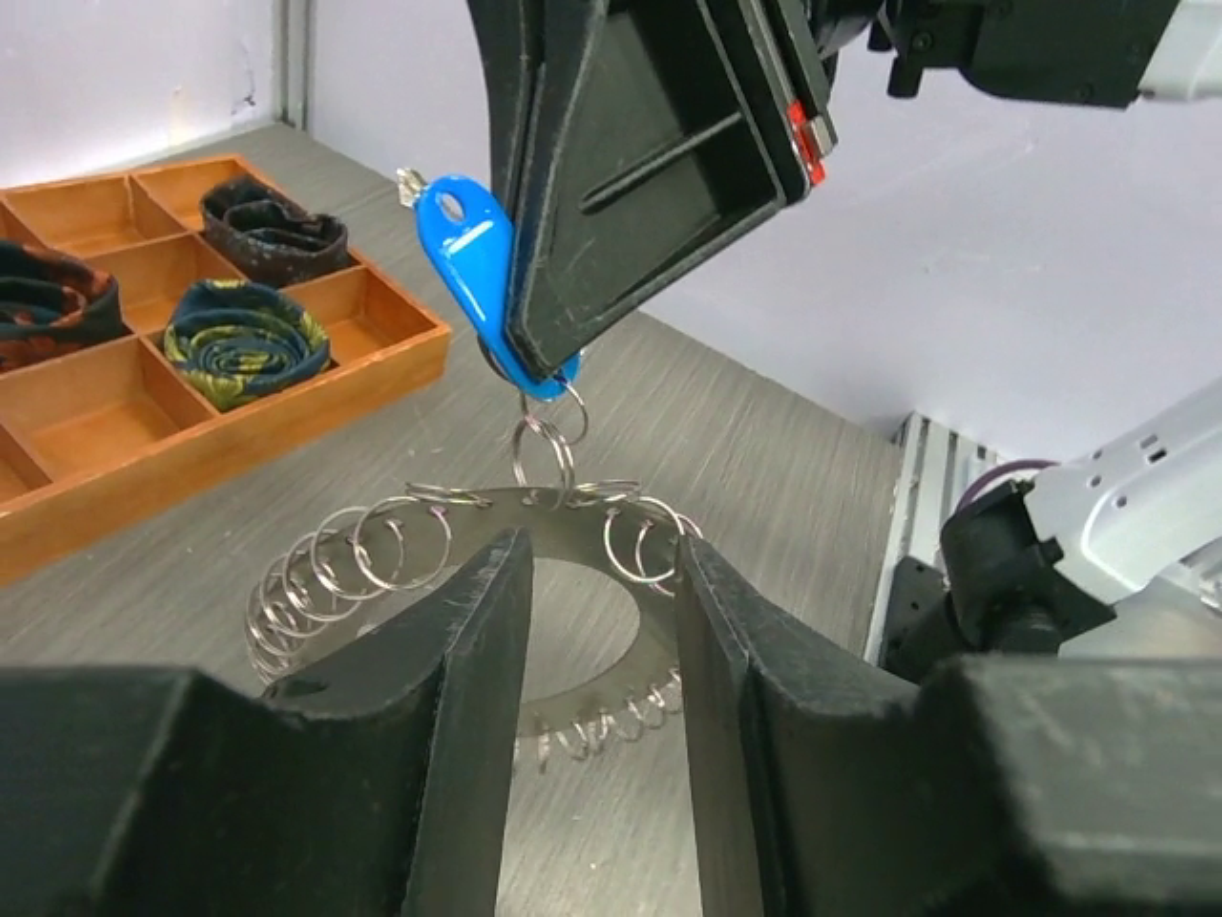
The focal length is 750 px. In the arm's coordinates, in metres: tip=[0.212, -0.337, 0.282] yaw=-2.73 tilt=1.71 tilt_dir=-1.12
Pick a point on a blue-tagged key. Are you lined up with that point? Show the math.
Blue-tagged key: pixel (468, 258)
Going straight down, the gripper lands: below the picture
Gap right in the picture ≈ -0.036 m
Gap up in the picture ≈ 0.033 m
Picture right, in the arm's axes = (cos(yaw), sin(yaw)) = (cos(-2.73), sin(-2.73)) = (-0.916, -0.400)
Picture up, in the arm's axes = (-sin(yaw), cos(yaw)) = (0.400, -0.916)
Move = gap right × picture right + gap up × picture up = -0.036 × (-0.916, -0.400) + 0.033 × (0.400, -0.916) = (0.046, -0.016) m
Target = tip + move = (0.212, -0.337) + (0.046, -0.016) = (0.258, -0.353) m
Distance to move = √(0.046² + (-0.016)²) = 0.049 m
Lined up (within 0.02 m)? 0.049 ≥ 0.02, so no
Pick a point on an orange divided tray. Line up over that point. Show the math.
Orange divided tray: pixel (212, 449)
Going straight down, the gripper lands: below the picture
Gap right in the picture ≈ -0.175 m
Gap up in the picture ≈ 0.218 m
Picture right, in the arm's axes = (cos(yaw), sin(yaw)) = (cos(-2.73), sin(-2.73)) = (-0.916, -0.400)
Picture up, in the arm's axes = (-sin(yaw), cos(yaw)) = (0.400, -0.916)
Move = gap right × picture right + gap up × picture up = -0.175 × (-0.916, -0.400) + 0.218 × (0.400, -0.916) = (0.247, -0.130) m
Target = tip + move = (0.212, -0.337) + (0.247, -0.130) = (0.459, -0.467) m
Distance to move = √(0.247² + (-0.130)²) = 0.279 m
Lined up already (within 0.02 m)? 0.279 ≥ 0.02, so no
